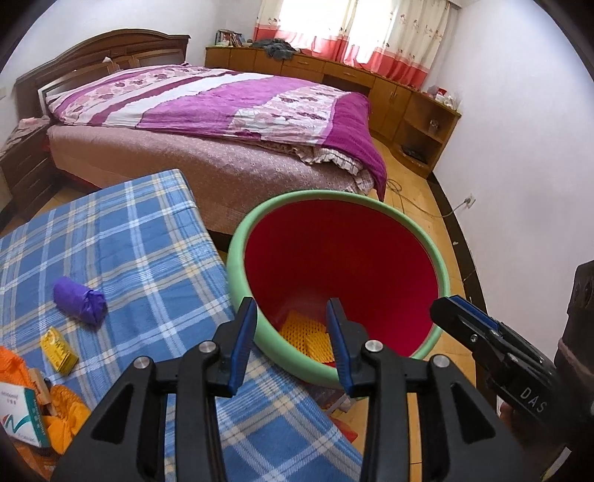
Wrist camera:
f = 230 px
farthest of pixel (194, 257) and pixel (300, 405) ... pixel (194, 257)
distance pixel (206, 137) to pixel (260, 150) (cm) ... 19
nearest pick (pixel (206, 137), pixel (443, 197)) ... pixel (206, 137)
